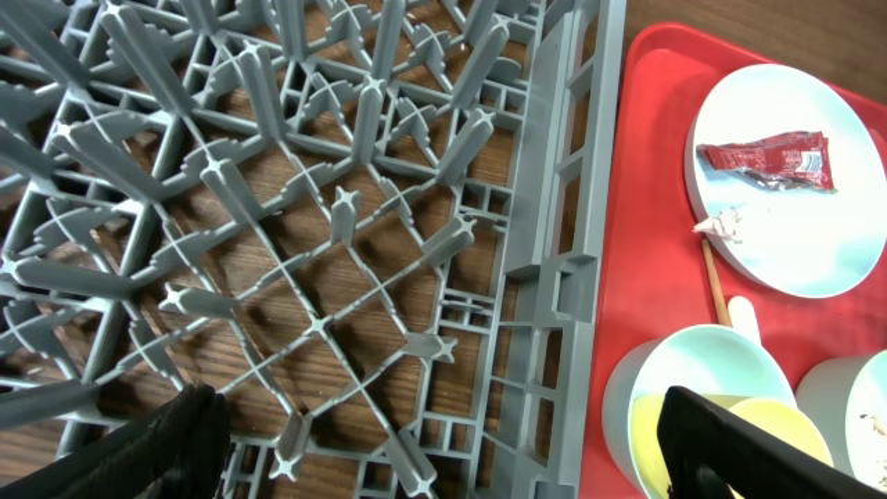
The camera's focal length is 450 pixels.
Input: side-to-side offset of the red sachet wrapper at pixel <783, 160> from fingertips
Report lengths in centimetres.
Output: 26.0 to the right
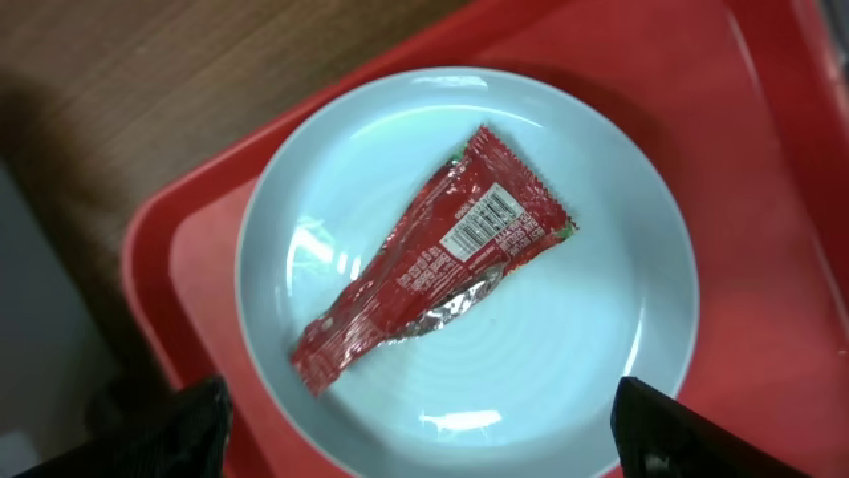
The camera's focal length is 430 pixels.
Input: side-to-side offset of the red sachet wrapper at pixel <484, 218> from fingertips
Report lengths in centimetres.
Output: 2.5 to the right
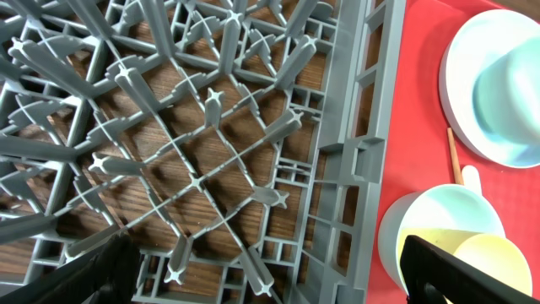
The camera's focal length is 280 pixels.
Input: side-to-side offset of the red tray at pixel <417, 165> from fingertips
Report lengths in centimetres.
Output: 15.9 to the right
